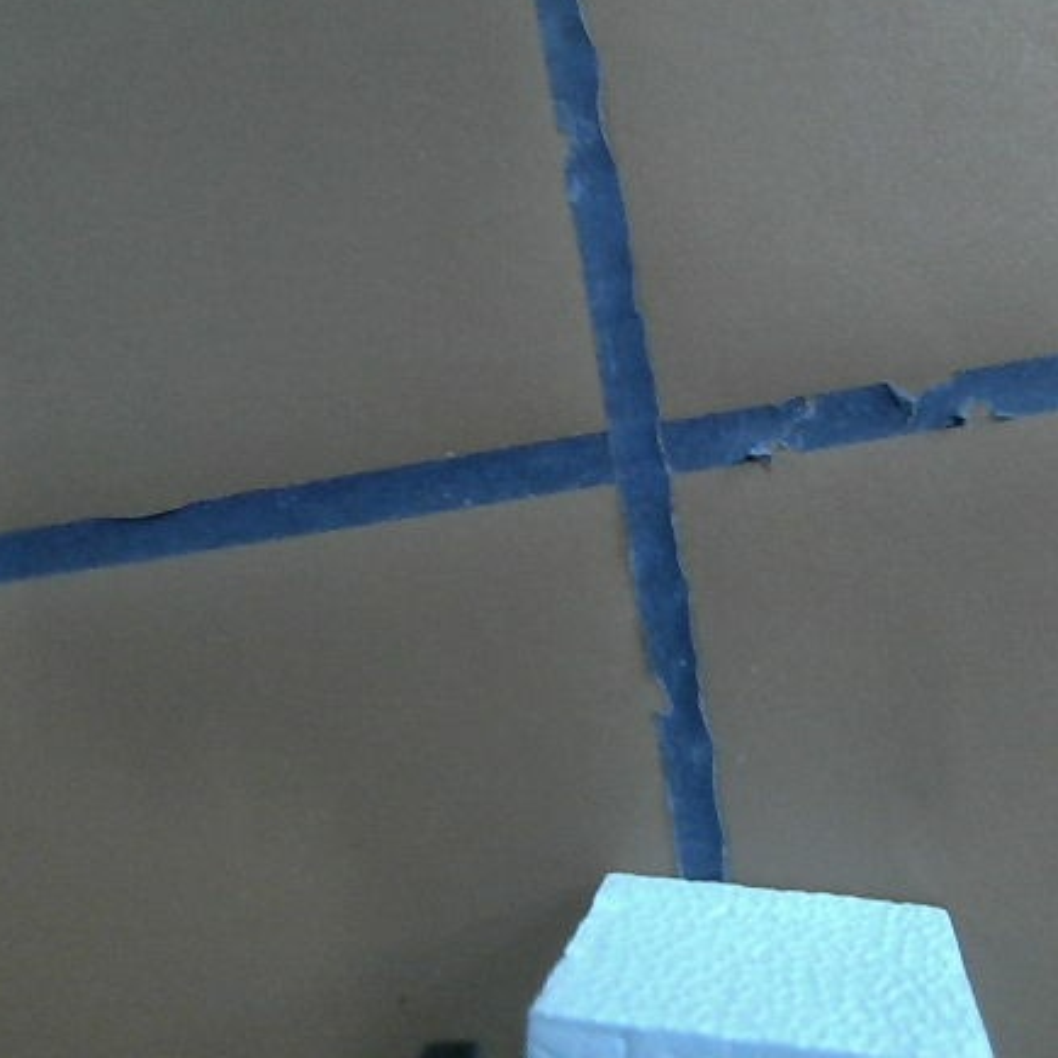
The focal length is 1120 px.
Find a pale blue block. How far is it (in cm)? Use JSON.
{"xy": [677, 966], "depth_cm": 16.0}
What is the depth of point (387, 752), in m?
0.208
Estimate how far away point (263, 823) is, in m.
0.210
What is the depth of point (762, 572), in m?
0.203
